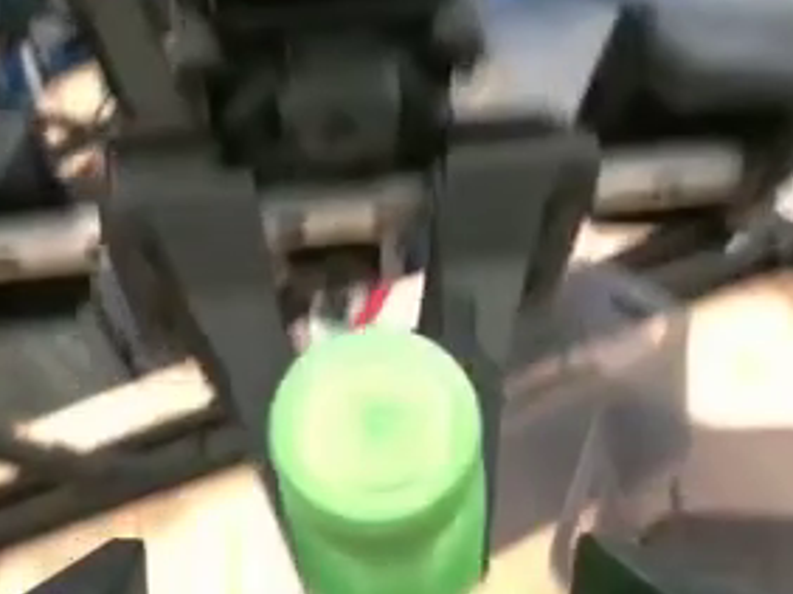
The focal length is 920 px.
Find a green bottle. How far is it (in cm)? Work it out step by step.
Pixel: (375, 403)
Edges: (278, 481), (483, 468)
Span in pixels = √((483 - 278)² + (481 - 468)²) = 205 px
True span ≈ 2.0 cm
Depth = focal length · true span / span in pixels = 920 · 2.0 / 205 = 9.0 cm
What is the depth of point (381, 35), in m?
0.18
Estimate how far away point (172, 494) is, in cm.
68.8
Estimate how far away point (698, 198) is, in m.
0.19
